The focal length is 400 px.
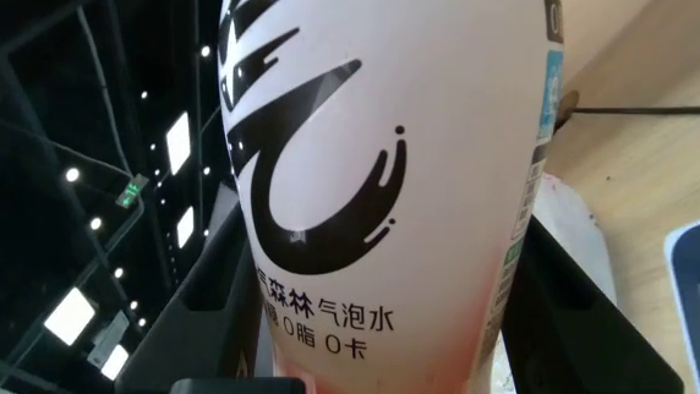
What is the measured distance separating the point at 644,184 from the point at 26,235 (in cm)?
431.4

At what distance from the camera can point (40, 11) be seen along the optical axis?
2.812 meters

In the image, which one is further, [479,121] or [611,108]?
[611,108]

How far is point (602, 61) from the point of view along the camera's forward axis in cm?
40.9

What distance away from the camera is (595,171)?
347 millimetres

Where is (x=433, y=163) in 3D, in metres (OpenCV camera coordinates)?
(0.013, -0.005, 0.063)

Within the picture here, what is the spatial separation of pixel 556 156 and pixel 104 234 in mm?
4750

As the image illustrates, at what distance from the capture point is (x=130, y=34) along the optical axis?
3586mm

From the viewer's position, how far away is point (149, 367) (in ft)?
0.221

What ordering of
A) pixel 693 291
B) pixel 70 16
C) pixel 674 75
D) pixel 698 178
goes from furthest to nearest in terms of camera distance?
1. pixel 70 16
2. pixel 674 75
3. pixel 698 178
4. pixel 693 291

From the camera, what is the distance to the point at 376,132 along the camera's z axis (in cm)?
6.1

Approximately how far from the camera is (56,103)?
124.59 inches

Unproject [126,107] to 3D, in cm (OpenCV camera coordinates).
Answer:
(-217.7, -87.4, 385.1)

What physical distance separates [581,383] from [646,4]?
1.448 ft

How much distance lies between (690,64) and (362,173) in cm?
35.3

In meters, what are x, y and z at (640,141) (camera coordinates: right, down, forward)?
(0.225, -0.043, 0.312)

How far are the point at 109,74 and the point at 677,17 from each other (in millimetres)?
4122

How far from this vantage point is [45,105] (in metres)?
3.087

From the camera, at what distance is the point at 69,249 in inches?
151.22

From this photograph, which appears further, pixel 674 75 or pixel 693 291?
pixel 674 75

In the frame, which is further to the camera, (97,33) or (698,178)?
(97,33)

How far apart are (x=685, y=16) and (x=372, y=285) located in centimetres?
39.9

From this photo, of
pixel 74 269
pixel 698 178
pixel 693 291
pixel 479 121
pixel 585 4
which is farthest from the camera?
pixel 74 269
